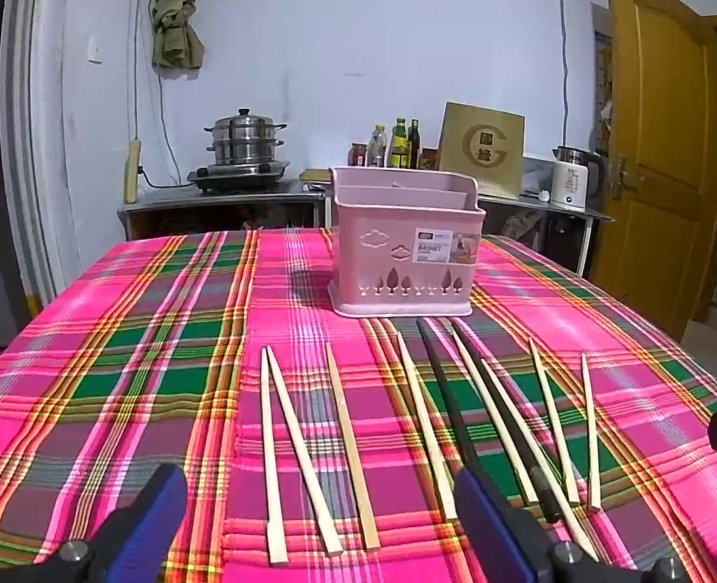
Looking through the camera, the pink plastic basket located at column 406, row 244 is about 38 cm away.
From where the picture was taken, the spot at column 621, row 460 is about 22 cm away.
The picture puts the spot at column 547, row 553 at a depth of 6 cm.
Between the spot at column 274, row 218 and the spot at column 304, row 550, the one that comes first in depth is the spot at column 304, row 550.
